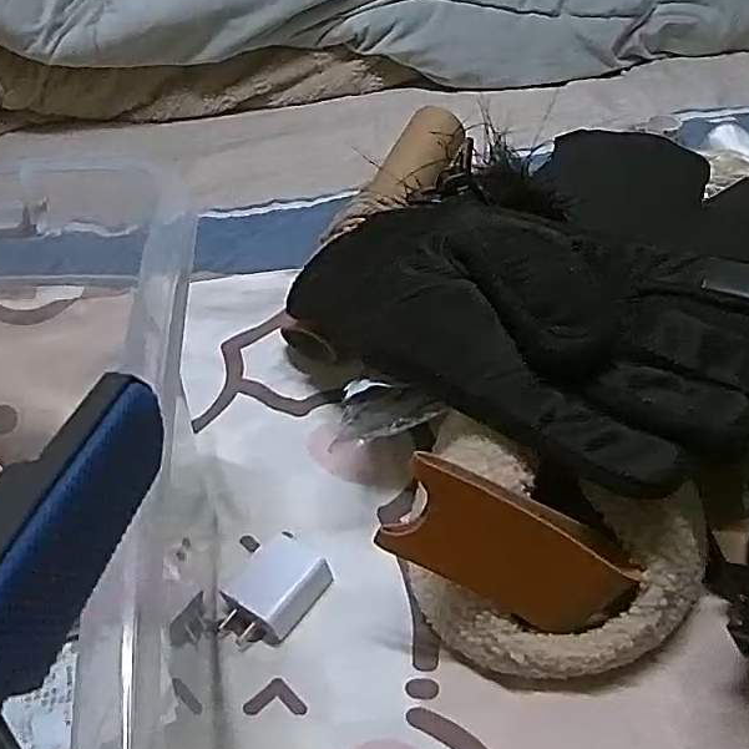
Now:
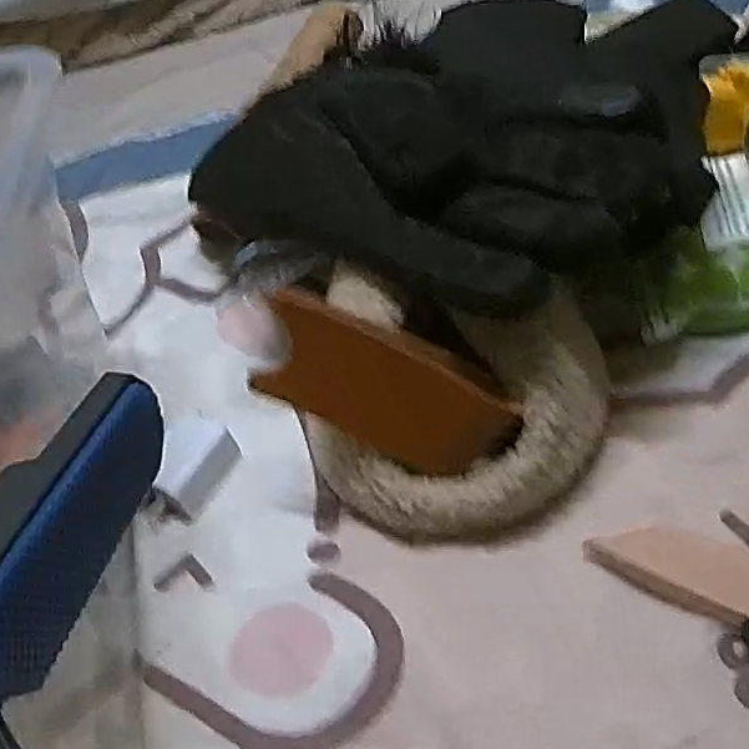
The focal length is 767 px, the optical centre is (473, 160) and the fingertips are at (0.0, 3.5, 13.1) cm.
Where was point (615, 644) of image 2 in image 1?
out of view
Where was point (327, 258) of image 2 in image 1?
[450, 409]
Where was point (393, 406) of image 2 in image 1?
[516, 567]
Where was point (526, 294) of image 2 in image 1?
[667, 479]
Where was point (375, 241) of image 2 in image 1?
[511, 404]
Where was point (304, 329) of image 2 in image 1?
[438, 490]
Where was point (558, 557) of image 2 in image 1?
[654, 706]
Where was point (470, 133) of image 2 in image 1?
[612, 303]
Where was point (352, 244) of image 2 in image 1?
[483, 402]
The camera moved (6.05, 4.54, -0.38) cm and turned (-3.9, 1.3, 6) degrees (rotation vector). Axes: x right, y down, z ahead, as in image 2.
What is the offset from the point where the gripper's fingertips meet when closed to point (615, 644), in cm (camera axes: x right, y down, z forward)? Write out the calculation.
Match in image 1: out of view, so can't triangulate
Estimated depth ≈ 25.0 cm
Right of the camera ≈ 5.5 cm
Down from the camera ≈ 18.7 cm
From the fingertips = (right, down, depth) - fingertips = (5.5, 18.7, 25.0) - (0.0, 3.5, 13.1) = (5.5, 15.2, 11.9) cm
Between the fingers? no
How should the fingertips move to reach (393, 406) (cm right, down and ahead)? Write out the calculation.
Match in image 1: (516, 567)
Lens distortion: too large to triangulate
Estimated depth ≈ 29.1 cm
Right of the camera ≈ -3.2 cm
Down from the camera ≈ 9.7 cm
From the fingertips = (right, down, depth) - fingertips = (-3.2, 9.7, 29.1) - (0.0, 3.5, 13.1) = (-3.2, 6.2, 16.0) cm
Between the fingers? no
